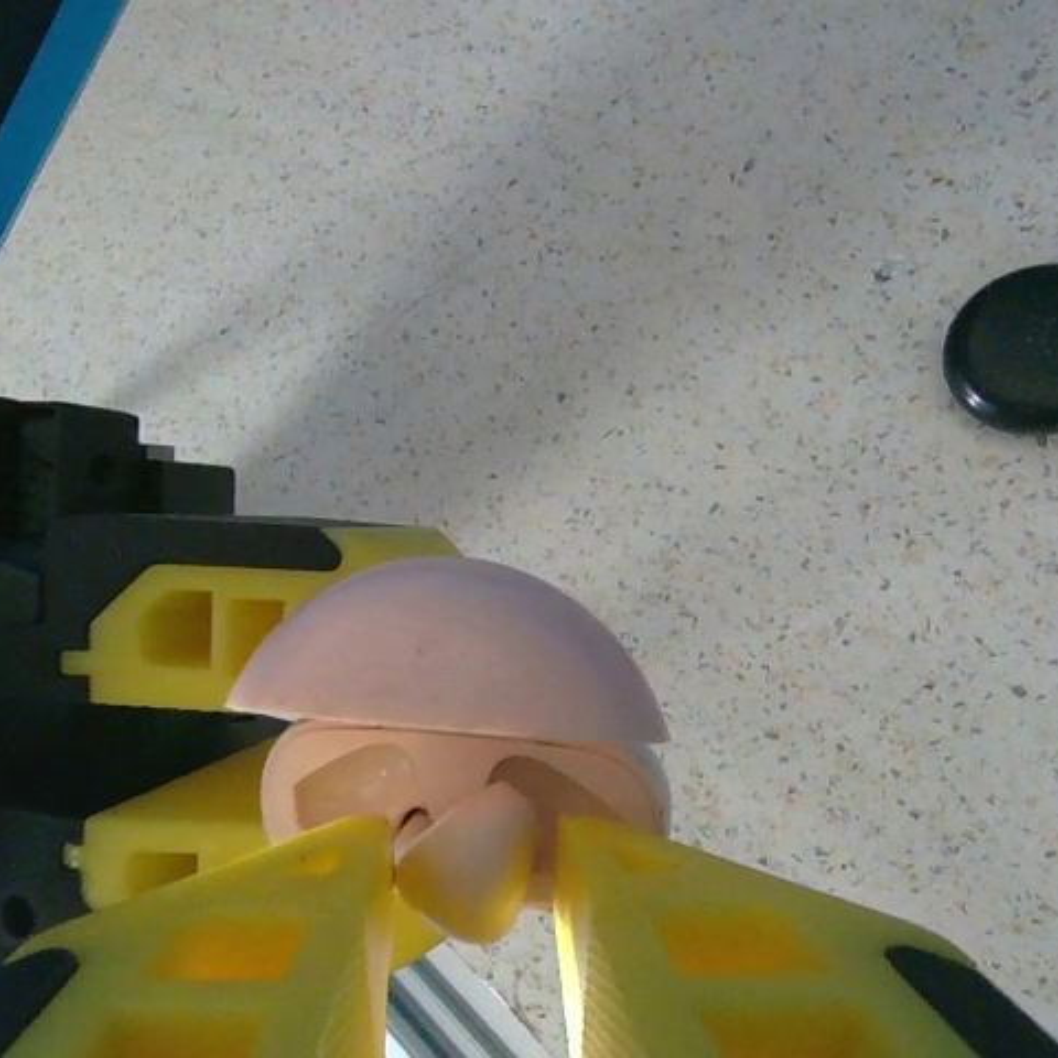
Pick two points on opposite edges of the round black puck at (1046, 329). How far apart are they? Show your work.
Physical size ≈ 4.8 cm
Endpoints: (1046, 265), (1046, 433)
Size in pixels = 433 − 265 = 168 px
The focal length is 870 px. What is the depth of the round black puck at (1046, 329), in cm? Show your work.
Distance = focal length × physical size ÷ size in pixels = 870 × 4.8 ÷ 168 = 24.9 cm
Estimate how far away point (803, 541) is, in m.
0.281
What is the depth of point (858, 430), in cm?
27.8
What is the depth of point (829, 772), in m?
0.267
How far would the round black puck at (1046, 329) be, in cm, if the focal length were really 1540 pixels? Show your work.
Distance = focal length × physical size ÷ size in pixels = 1540 × 4.8 ÷ 168 = 44.0 cm
